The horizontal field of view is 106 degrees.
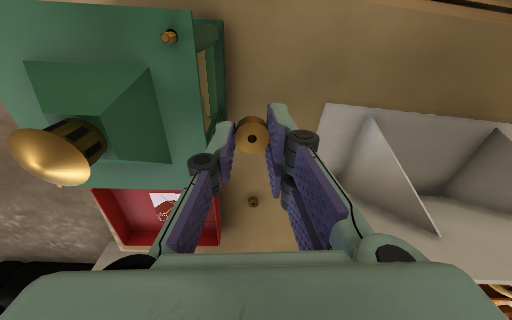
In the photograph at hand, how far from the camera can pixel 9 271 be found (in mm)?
2002

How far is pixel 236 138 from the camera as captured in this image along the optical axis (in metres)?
0.135

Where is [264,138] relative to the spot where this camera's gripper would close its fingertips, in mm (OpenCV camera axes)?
(9, -4, 5)

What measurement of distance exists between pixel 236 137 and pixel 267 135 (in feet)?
0.071

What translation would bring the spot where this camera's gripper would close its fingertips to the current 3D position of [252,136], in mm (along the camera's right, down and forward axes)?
(1, -7, 15)

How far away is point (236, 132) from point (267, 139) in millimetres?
22

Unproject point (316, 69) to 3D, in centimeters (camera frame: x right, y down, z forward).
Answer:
(9.4, -14.1, 30.1)

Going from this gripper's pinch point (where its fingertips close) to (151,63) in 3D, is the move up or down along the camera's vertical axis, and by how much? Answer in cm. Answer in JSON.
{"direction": "up", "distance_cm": 5.6}

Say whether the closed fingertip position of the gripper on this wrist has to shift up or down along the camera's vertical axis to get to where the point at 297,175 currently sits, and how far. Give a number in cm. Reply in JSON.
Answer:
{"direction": "down", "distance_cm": 1.8}

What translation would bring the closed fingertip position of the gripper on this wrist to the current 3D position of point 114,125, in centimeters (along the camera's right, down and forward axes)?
(-9.3, -1.3, 0.2)

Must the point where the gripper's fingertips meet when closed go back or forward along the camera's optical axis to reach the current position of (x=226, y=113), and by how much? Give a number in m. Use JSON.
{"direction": "forward", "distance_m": 0.194}

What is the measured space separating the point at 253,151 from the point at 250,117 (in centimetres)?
2.4

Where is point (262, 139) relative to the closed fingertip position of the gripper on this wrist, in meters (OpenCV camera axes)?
(0.008, -0.004, 0.006)

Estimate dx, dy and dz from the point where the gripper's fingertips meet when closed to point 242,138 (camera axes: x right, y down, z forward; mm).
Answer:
(-6, -4, 5)

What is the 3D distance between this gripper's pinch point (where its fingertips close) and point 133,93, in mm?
89

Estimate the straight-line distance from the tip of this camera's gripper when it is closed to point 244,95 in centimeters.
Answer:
21.5

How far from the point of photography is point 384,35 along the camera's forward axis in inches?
10.92

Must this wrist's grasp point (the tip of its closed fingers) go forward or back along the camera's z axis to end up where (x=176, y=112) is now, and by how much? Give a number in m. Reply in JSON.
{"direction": "forward", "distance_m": 0.024}

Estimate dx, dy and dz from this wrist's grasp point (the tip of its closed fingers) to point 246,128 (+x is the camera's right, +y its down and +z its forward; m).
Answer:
(-0.003, -0.011, 0.001)

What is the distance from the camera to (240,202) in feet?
1.530
